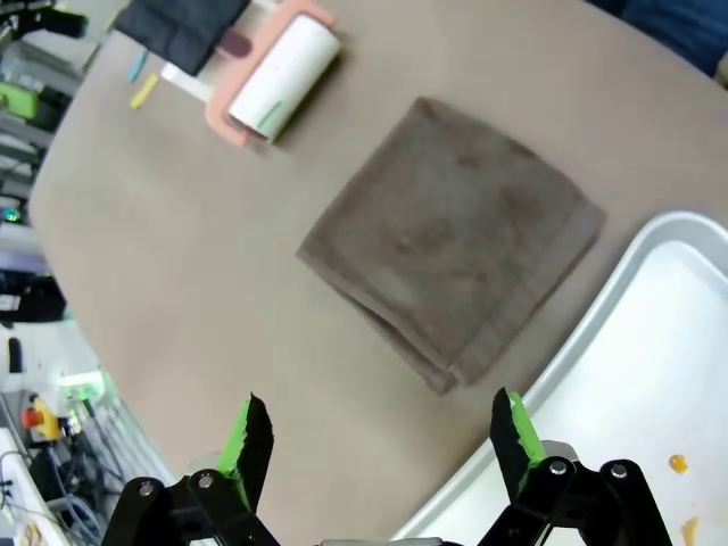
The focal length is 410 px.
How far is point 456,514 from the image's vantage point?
0.886 ft

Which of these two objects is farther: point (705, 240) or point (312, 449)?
point (312, 449)

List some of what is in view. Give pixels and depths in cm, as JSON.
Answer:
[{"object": "brown cloth", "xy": [455, 267], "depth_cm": 28.4}]

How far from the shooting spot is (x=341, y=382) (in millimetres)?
335

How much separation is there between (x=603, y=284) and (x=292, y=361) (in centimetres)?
25.9

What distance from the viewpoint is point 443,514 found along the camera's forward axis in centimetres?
27.5

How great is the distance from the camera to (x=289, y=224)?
37.4 cm

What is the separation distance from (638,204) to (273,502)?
404mm

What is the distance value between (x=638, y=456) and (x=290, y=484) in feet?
0.97

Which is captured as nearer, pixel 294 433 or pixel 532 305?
pixel 532 305

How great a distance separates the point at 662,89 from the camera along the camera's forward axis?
211 mm

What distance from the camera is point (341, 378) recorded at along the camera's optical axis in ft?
1.10

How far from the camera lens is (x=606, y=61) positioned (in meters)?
0.23

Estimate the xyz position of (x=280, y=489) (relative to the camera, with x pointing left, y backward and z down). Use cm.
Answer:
(7.2, -36.4, 19.6)

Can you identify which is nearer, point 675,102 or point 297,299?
point 675,102

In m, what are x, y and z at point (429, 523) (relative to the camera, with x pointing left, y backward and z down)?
(-0.057, -0.278, 0.181)

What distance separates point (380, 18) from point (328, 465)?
409 millimetres

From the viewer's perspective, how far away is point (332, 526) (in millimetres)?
331
